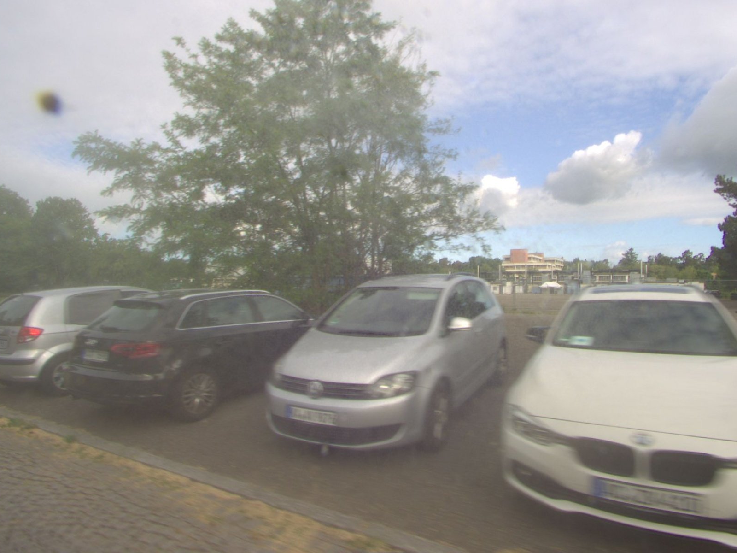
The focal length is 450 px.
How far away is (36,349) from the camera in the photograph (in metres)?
6.38

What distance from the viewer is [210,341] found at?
216 inches

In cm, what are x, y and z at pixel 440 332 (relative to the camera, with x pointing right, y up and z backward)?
(73, -55, -454)

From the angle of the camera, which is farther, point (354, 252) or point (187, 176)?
point (354, 252)

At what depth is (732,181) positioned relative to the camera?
122ft

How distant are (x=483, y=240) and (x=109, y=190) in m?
11.5

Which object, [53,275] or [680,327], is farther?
[53,275]

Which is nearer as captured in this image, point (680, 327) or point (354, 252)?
point (680, 327)

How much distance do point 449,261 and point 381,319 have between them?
31.0ft

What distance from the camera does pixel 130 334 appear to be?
194 inches

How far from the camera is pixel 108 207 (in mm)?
9802

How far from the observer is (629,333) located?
5344 mm

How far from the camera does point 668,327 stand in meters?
4.44

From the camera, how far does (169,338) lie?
5.04 meters

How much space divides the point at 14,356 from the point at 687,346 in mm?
7897

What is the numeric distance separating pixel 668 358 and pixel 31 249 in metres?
68.1

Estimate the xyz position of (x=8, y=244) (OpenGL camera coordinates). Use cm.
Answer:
(-4469, 375, -5880)

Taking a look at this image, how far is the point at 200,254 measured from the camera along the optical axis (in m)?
10.6

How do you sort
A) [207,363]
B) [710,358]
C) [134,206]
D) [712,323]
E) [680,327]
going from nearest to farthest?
[710,358]
[712,323]
[680,327]
[207,363]
[134,206]

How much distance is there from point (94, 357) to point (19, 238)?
226 feet

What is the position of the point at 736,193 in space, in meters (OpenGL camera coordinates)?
(30.43, 6.62, -35.93)

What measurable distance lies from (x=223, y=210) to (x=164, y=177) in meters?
1.56

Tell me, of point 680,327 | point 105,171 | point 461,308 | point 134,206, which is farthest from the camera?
point 105,171
